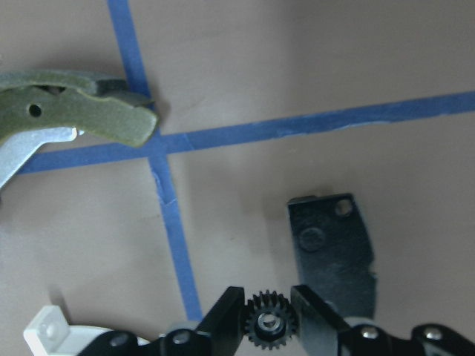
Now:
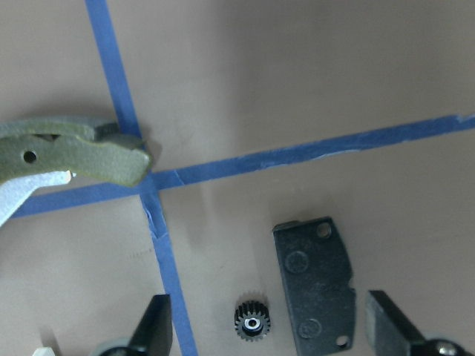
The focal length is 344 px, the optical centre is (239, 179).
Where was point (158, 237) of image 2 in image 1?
[166, 203]
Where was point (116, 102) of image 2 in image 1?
[125, 59]
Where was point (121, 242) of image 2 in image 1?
[128, 206]
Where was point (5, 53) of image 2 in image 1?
[13, 1]
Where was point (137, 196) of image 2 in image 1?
[145, 158]
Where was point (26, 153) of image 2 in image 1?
[31, 106]
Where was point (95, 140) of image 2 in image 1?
[97, 94]
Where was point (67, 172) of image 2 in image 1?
[73, 129]
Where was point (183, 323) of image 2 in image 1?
[189, 293]
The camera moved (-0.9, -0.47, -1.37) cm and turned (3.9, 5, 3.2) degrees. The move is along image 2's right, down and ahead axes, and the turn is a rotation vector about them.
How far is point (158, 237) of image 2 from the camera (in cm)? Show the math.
Same point in image 1: (166, 203)
Lens distortion: small
Corrected for the turn = (166, 203) rotated by (-3.9, -5, -3.2) degrees = (135, 233)
Disparity in x = 135 - 158 = -23 px
Pixels from centre = 135 - 239 = -104 px
Depth = (focal length * move right - pixels from centre * move ahead) / disparity = (344 * (-0.9) - (-104) * (-1.37)) / (-23) = (-309.6 - 142.48) / (-23) = -452.08 / (-23) = 19.7 cm
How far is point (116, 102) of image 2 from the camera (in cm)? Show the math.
Same point in image 1: (125, 59)
Lens distortion: small
Corrected for the turn = (125, 59) rotated by (-3.9, -5, -3.2) degrees = (87, 89)
Disparity in x = 87 - 116 = -29 px
Pixels from centre = 87 - 239 = -152 px
Depth = (focal length * move right - pixels from centre * move ahead) / disparity = (344 * (-0.9) - (-152) * (-1.37)) / (-29) = (-309.6 - 208.24) / (-29) = -517.84 / (-29) = 17.9 cm
